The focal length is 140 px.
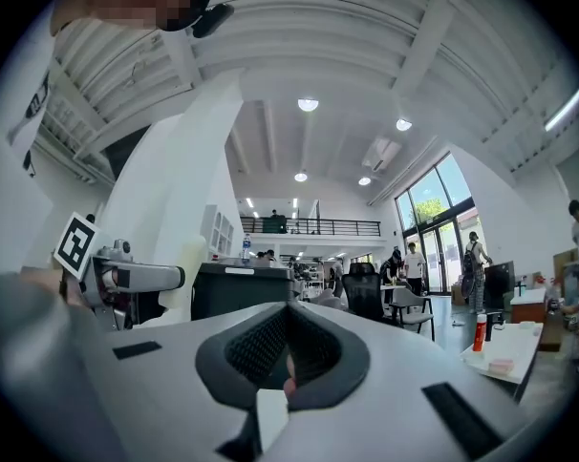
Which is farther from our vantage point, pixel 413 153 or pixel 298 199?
pixel 298 199

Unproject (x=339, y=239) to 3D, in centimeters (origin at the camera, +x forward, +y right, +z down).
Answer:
(621.4, 222.1, 36.2)

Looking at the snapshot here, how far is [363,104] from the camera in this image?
949 millimetres

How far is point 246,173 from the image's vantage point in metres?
6.574

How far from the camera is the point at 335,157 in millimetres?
5416

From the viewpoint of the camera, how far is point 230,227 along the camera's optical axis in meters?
2.819

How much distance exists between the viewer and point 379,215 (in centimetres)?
641.7

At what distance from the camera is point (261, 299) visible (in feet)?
2.028

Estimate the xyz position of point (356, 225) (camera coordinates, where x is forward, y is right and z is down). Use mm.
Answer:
(6304, 3094, -239)

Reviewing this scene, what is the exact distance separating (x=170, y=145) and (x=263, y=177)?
646.8cm

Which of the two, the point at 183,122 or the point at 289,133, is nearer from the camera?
the point at 183,122

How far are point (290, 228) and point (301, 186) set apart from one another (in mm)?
2014

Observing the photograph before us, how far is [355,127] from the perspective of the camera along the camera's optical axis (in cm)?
404.7

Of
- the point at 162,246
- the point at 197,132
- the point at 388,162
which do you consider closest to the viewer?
the point at 162,246

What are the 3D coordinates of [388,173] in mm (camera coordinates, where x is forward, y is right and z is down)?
(5117, 4117, -2401)

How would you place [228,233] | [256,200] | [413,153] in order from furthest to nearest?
[256,200], [413,153], [228,233]

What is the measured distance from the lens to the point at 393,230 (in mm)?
5528

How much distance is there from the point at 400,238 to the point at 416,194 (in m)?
1.852

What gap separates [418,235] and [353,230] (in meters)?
2.755

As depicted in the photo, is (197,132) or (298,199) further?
(298,199)

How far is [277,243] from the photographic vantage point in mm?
6175

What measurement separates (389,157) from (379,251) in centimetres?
416.3

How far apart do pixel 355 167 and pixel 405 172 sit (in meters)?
2.077
